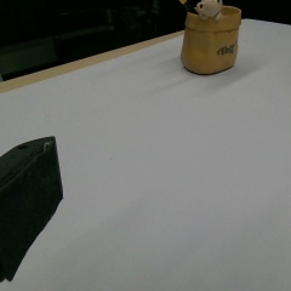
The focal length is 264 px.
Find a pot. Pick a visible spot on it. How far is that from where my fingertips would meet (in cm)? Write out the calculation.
Where the fingertips would meet: pixel (194, 150), depth ≈ 11.2 cm
Pot: pixel (210, 39), depth ≈ 34.8 cm
Forward = object depth - fingertip depth = 34.8 - 11.2 = 23.6 cm
Right of the fingertips ≈ 4.2 cm
Down from the fingertips ≈ -14.3 cm
Distance = √(forward² + right² + down²) = √(23.6² + 4.2² + (-14.3)²) = 27.9 cm
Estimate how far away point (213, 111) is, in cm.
29.9
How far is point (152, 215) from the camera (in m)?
0.186
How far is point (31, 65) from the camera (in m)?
1.475
